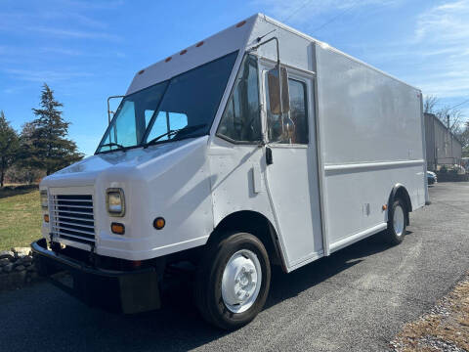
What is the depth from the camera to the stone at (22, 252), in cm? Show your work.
Opposite edges: (10, 250), (31, 250)
True size parallel to the image plane ≈ 29.9 cm
Apparent size = 31 − 10 = 21 px
Focal length ≈ 340 px
Depth = focal length × true size / apparent size = 340 × 29.9 / 21 = 484.1 cm
